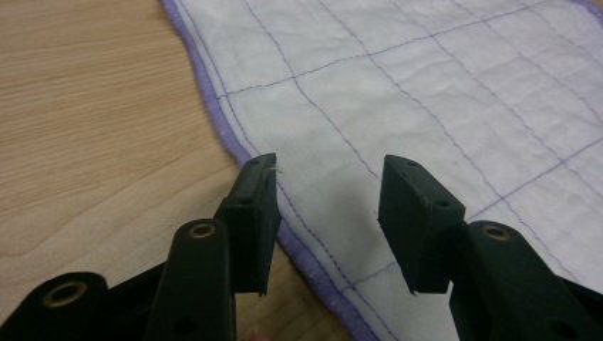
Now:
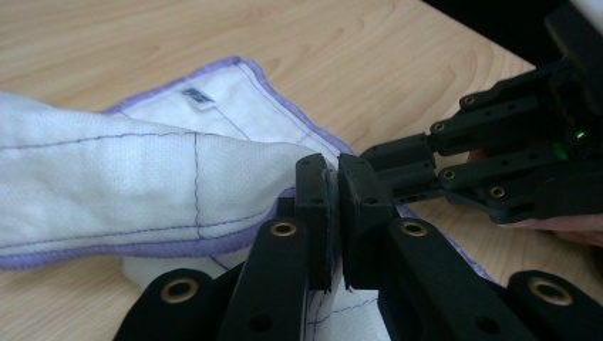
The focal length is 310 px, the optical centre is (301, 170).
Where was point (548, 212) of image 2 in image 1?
out of view
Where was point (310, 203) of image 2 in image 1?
on the gripper
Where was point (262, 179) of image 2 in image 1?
out of view
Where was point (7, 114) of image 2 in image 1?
out of view
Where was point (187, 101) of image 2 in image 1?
out of view
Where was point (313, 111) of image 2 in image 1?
out of view
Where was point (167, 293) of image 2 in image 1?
on the gripper
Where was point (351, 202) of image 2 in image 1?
on the gripper
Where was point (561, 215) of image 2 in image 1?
out of view
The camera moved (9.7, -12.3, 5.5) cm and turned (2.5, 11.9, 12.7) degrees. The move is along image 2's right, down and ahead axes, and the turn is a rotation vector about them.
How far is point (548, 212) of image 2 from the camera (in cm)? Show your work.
Match in image 1: out of view, so can't triangulate
Estimated depth: about 12.8 cm
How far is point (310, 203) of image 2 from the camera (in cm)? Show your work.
Match in image 1: it moves with the camera, so can't triangulate
Estimated depth: about 7.6 cm
